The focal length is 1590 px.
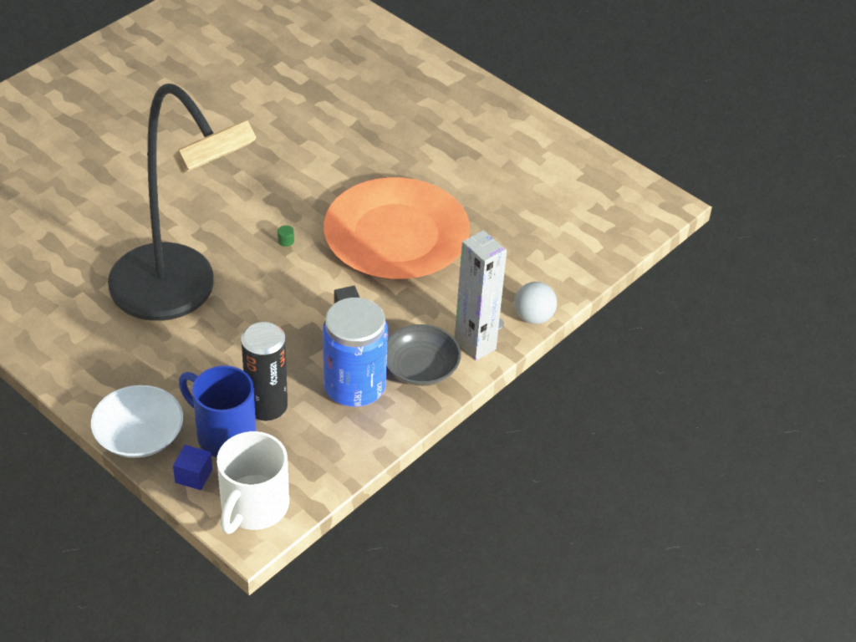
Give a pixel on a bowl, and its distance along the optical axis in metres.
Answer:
[422, 354], 2.079 metres

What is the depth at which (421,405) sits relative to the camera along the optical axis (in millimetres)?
2025

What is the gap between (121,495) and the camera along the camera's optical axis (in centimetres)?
279.0

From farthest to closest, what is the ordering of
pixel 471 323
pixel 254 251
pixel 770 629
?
1. pixel 770 629
2. pixel 254 251
3. pixel 471 323

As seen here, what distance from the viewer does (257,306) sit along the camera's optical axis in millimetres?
2131

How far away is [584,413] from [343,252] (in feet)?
2.993

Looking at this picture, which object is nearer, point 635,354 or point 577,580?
point 577,580

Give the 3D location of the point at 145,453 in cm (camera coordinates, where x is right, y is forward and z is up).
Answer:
(-34.0, 191.6, -16.0)

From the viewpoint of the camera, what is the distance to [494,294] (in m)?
2.008

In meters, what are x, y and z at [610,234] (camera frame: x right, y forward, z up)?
(0.259, 2.255, 0.123)

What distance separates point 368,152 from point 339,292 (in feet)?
1.185

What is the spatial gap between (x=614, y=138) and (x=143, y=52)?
1.324 m

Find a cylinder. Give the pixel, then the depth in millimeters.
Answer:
(286, 236), 2196 millimeters

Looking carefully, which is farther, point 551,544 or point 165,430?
point 551,544

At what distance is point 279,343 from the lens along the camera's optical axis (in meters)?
1.909

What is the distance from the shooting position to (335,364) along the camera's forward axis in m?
1.965

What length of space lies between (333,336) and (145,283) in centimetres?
33.2

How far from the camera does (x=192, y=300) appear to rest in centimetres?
210.9

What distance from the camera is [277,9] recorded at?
2.583 metres
